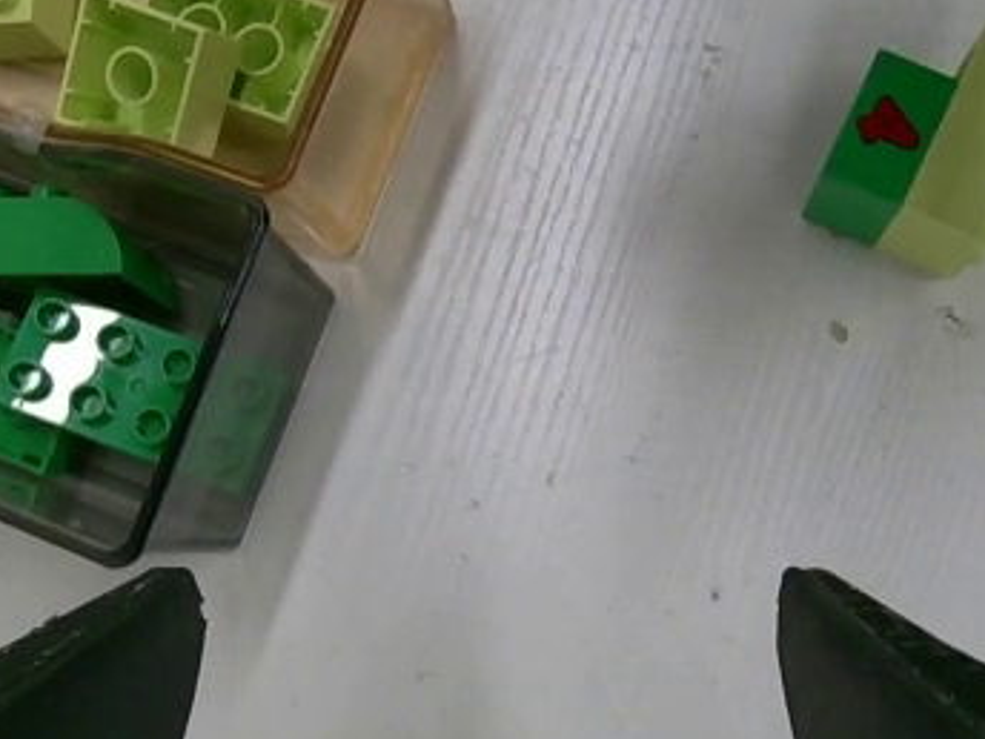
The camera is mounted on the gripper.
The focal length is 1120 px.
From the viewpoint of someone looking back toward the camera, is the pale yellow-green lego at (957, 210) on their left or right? left
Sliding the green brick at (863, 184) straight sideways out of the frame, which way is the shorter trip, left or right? right
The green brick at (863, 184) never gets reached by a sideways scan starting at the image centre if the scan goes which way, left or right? left
